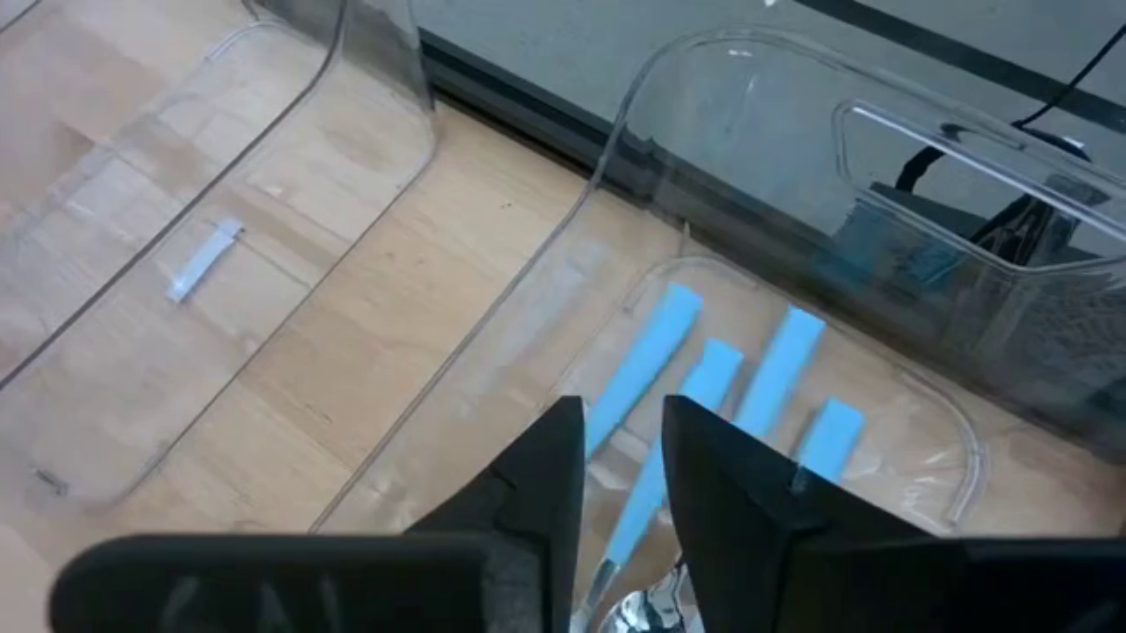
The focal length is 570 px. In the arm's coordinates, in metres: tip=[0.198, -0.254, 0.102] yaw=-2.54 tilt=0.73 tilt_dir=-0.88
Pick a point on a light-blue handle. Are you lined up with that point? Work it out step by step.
Light-blue handle: pixel (662, 336)
Spot straight below the gripper: (617, 476)
Error right in the image ≈ 0.019 m
Error up in the image ≈ 0.052 m
Image right, in the arm's axes = (cos(yaw), sin(yaw)) = (cos(-2.54), sin(-2.54)) = (-0.824, -0.566)
Image up, in the arm's axes = (-sin(yaw), cos(yaw)) = (0.566, -0.824)
Move = error right * image right + error up * image up = 0.019 * (-0.824, -0.566) + 0.052 * (0.566, -0.824) = (0.014, -0.054) m
Target = tip + move = (0.198, -0.254) + (0.014, -0.054) = (0.212, -0.308) m
Length of the move = sqrt(0.014^2 + (-0.054)^2) = 0.056 m
Lined up (within 0.02 m)? 0.056 >= 0.02, so no
